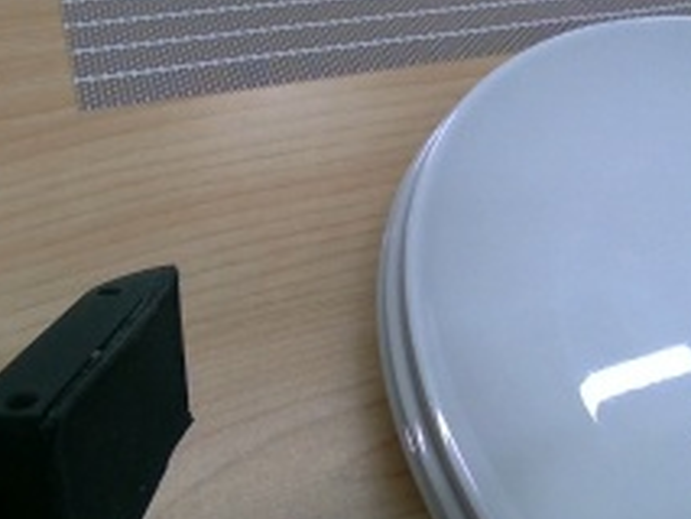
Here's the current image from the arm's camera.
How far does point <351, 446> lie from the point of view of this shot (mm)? 148 mm
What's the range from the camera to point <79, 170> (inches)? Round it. 7 in
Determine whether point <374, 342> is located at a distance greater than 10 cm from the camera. yes
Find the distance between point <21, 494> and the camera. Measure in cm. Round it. 7 cm
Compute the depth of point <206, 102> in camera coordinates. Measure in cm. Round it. 20 cm
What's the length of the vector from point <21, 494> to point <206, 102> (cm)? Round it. 15 cm
